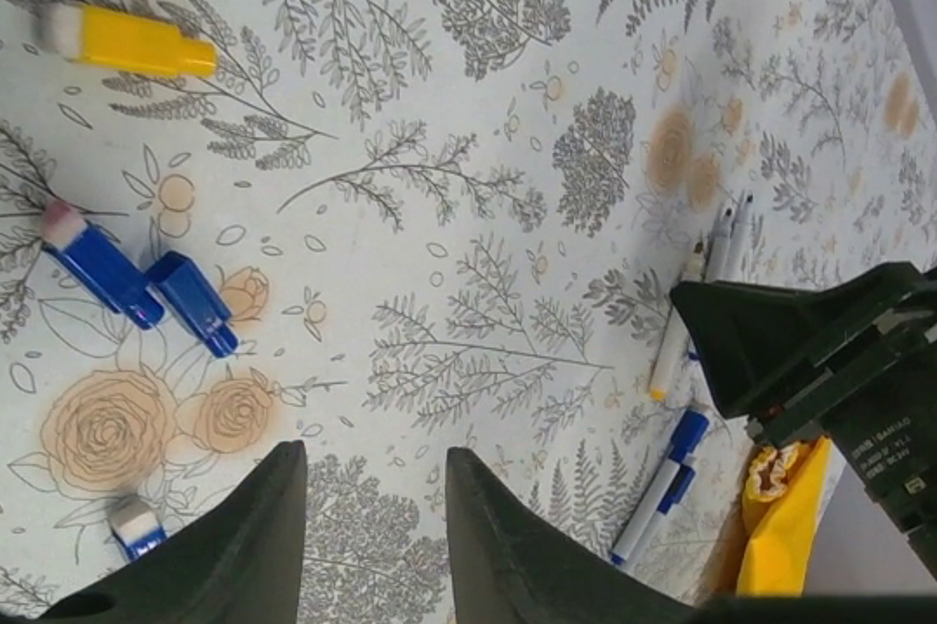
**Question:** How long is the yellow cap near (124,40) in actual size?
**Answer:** 4.3 cm

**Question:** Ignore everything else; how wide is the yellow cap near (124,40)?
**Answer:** 1.3 cm

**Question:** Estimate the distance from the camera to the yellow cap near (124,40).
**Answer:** 17.7 cm

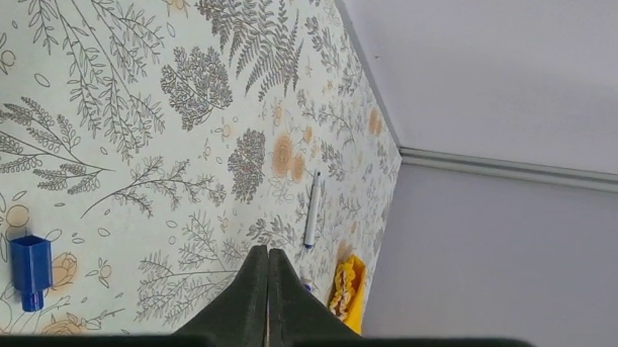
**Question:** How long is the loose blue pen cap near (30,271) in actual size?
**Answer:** 3.5 cm

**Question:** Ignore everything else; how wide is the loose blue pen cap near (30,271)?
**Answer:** 1.7 cm

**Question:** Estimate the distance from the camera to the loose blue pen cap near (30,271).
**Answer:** 19.0 cm

